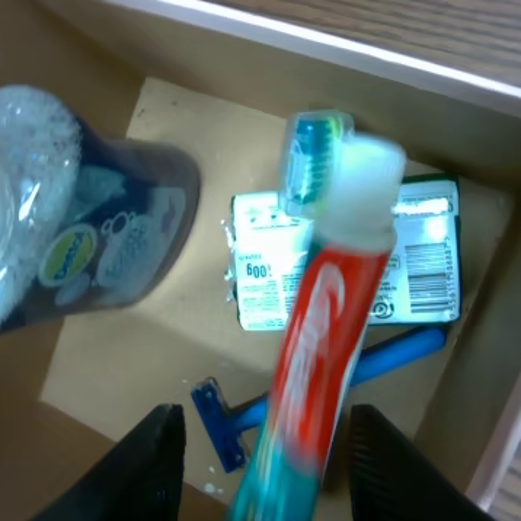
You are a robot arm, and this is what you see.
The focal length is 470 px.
Determine the left-right offset of the toothpaste tube near (360, 176) from the fingertips. Report lengths in cm. Leave out the unit. Use signs: + is right. Answer: +2.9
In the wrist camera image, does the gripper need to move up or down to point straight at the toothpaste tube near (360, 176)? Answer: up
Tell me whether the jaws would still fall short of the toothpaste tube near (360, 176) once pushed 10 cm along their axis. Reply YES or NO. Answer: NO.
